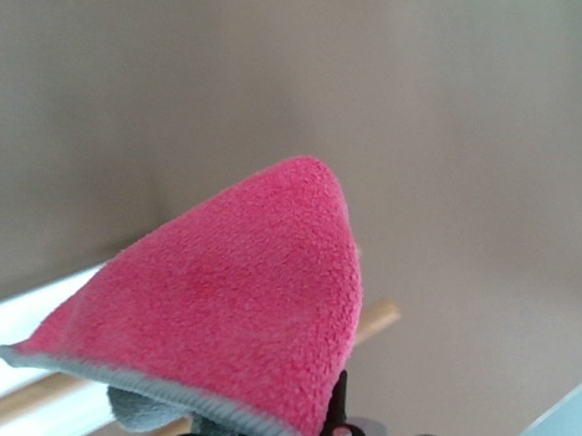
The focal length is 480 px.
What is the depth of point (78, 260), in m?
0.32
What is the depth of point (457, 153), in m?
0.49
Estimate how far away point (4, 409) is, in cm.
21.3
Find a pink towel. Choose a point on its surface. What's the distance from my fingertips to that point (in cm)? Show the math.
Where the fingertips would meet: pixel (320, 397), depth ~ 16.4 cm
Pink towel: pixel (220, 321), depth ~ 13.5 cm
Forward = object depth - fingertip depth = 13.5 - 16.4 = -2.9 cm
Right of the fingertips ~ -2.6 cm
Down from the fingertips ~ -3.3 cm
Total distance = sqrt(forward**2 + right**2 + down**2) = sqrt((-2.9)**2 + (-2.6)**2 + (-3.3)**2) = 5.1 cm
